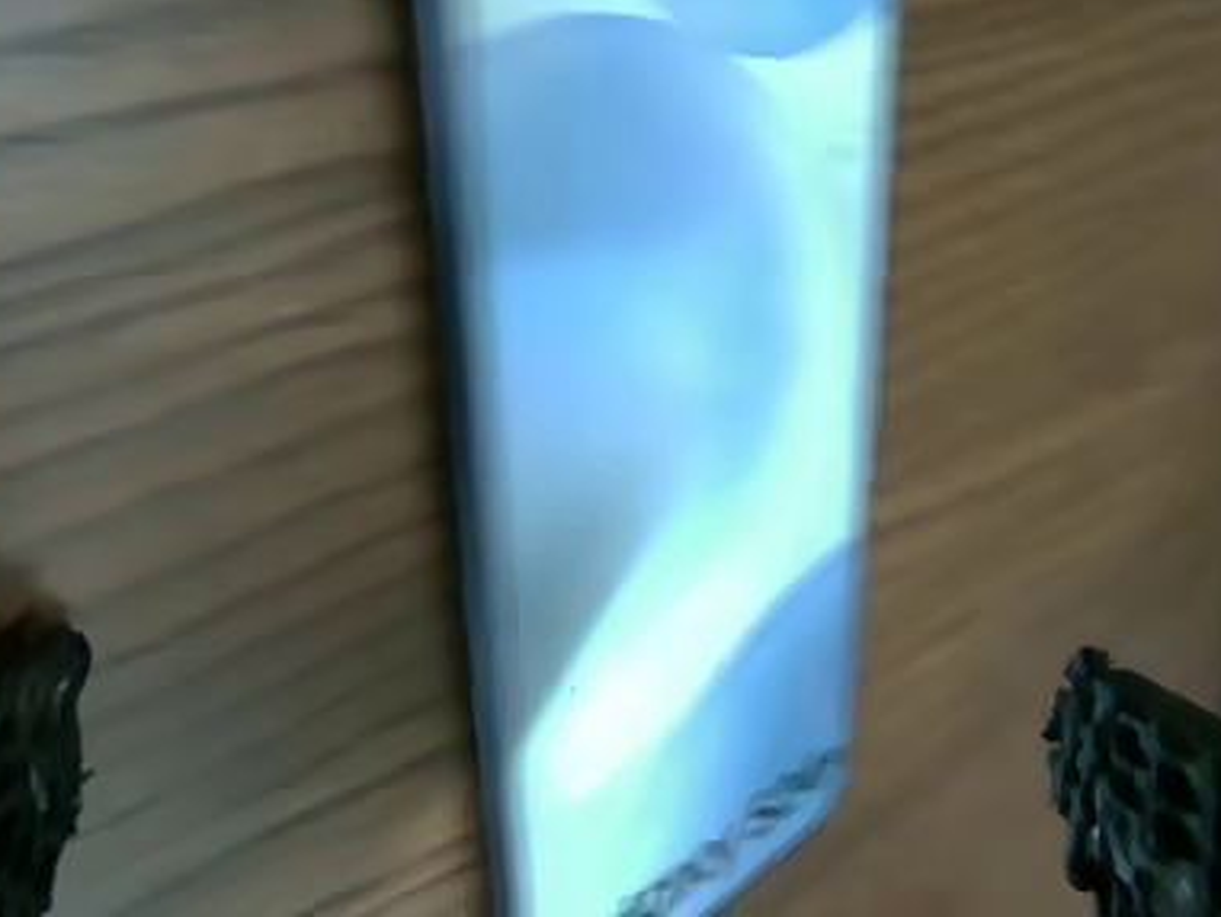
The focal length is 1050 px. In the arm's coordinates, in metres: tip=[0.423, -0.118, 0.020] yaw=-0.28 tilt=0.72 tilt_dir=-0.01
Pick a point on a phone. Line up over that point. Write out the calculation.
Phone: pixel (671, 341)
Going straight down, the gripper lands at: (381, 575)
Gap right in the image: about 0.037 m
Gap up in the image: about 0.023 m
Image right, in the arm's axes = (cos(yaw), sin(yaw)) = (cos(-0.28), sin(-0.28)) = (0.961, -0.276)
Image up, in the arm's axes = (-sin(yaw), cos(yaw)) = (0.276, 0.961)
Move = gap right * image right + gap up * image up = 0.037 * (0.961, -0.276) + 0.023 * (0.276, 0.961) = (0.042, 0.012) m
Goal = tip + move = (0.423, -0.118) + (0.042, 0.012) = (0.465, -0.106) m
Length of the move = sqrt(0.042^2 + 0.012^2) = 0.044 m
Lined up to begin with (within 0.02 m)? 0.044 >= 0.02, so no
